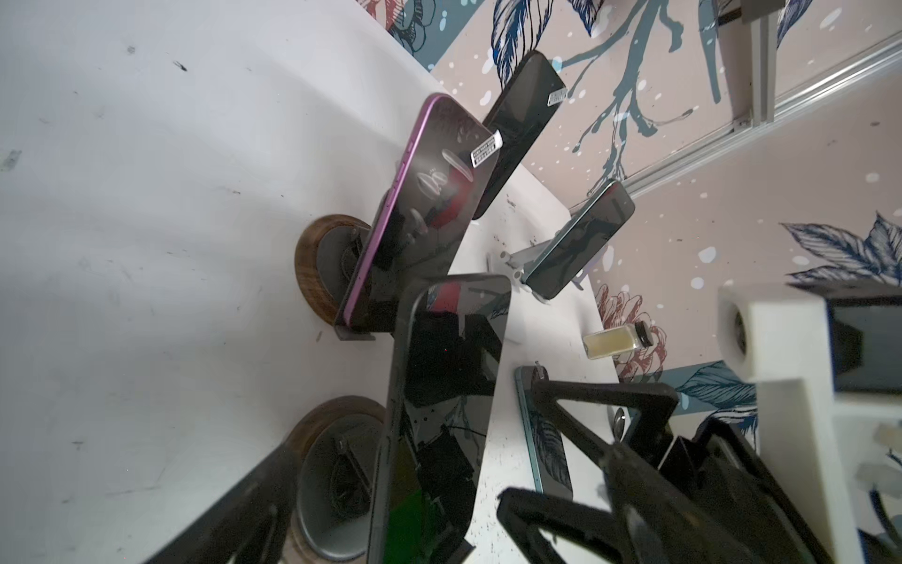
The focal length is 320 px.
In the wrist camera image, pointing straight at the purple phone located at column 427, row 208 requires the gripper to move up.
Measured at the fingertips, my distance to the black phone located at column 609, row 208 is 13 in.
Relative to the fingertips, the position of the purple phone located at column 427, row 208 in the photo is higher.
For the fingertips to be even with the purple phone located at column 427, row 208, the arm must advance 5 in.
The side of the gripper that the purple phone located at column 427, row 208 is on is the left.
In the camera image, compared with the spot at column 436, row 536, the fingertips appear higher.
